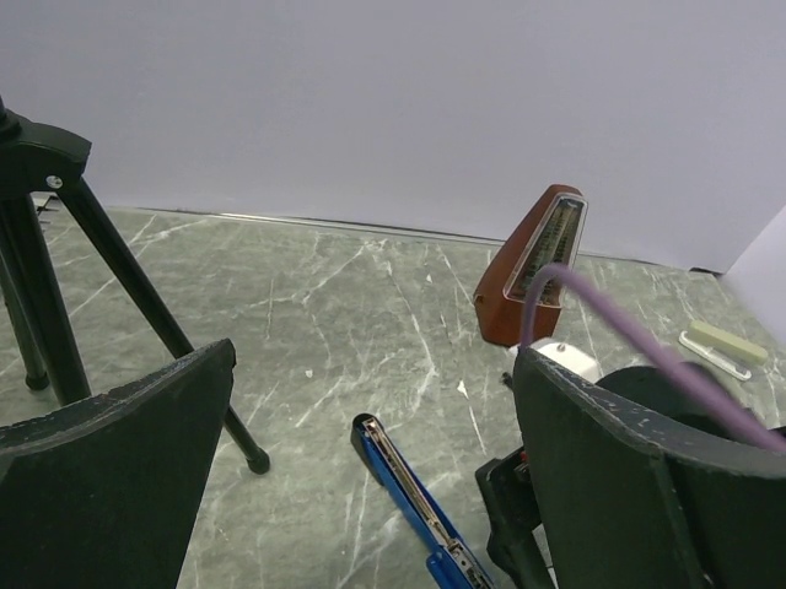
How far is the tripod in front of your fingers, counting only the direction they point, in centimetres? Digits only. 8.9
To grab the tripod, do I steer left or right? left
